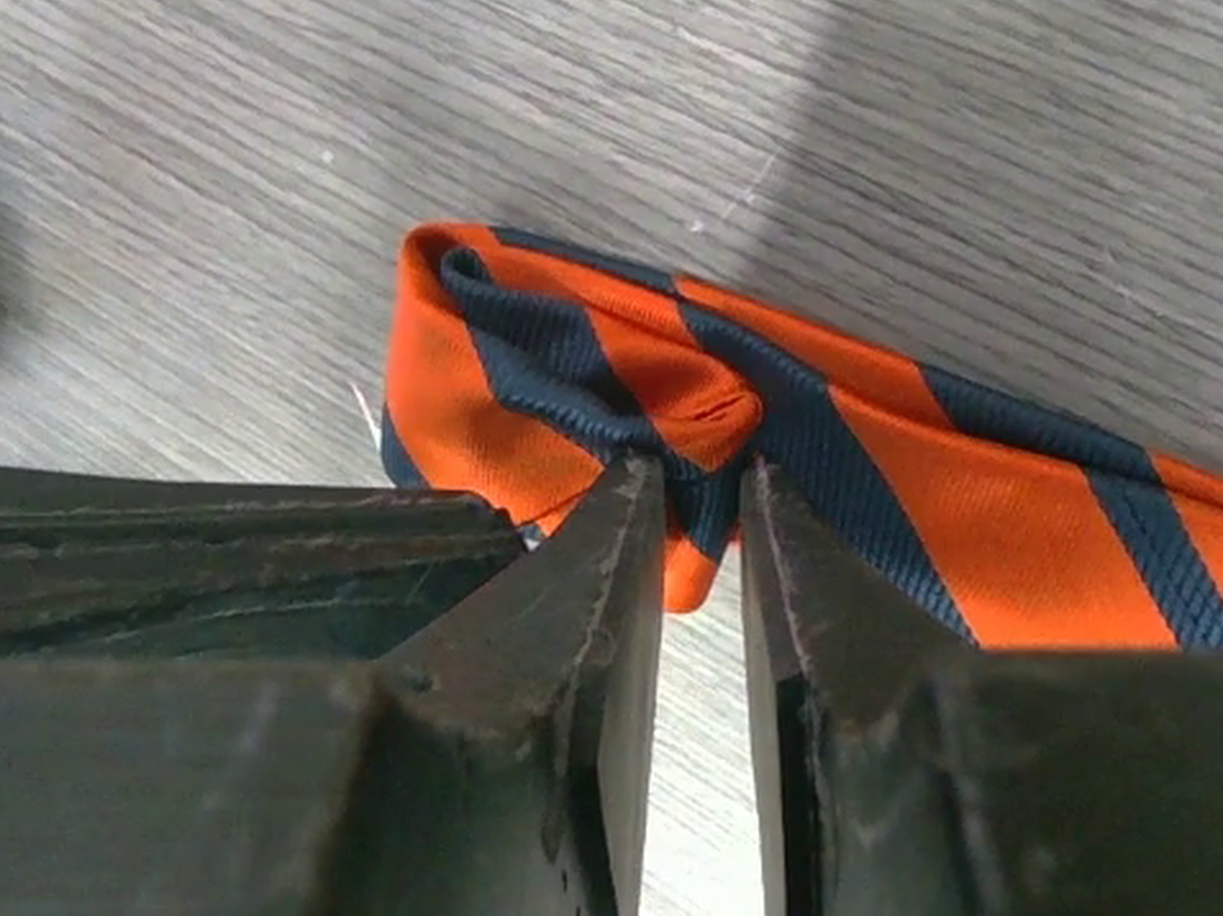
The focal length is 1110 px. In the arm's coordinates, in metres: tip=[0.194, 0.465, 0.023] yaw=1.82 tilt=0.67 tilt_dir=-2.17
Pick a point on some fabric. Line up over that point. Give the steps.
Fabric: at (573, 357)
Spot straight below the gripper: (699, 479)
Offset right in the picture ≈ -0.015 m
Offset up in the picture ≈ 0.017 m
Picture right, in the arm's axes = (cos(yaw), sin(yaw)) = (cos(1.82), sin(1.82)) = (-0.247, 0.969)
Picture up, in the arm's axes = (-sin(yaw), cos(yaw)) = (-0.969, -0.247)
Move = offset right × picture right + offset up × picture up = -0.015 × (-0.247, 0.969) + 0.017 × (-0.969, -0.247) = (-0.013, -0.019) m
New position = tip + move = (0.194, 0.465) + (-0.013, -0.019) = (0.181, 0.446) m
Length of the move = √((-0.013)² + (-0.019)²) = 0.023 m
Lined up before moving (within 0.02 m)? 0.023 ≥ 0.02, so no
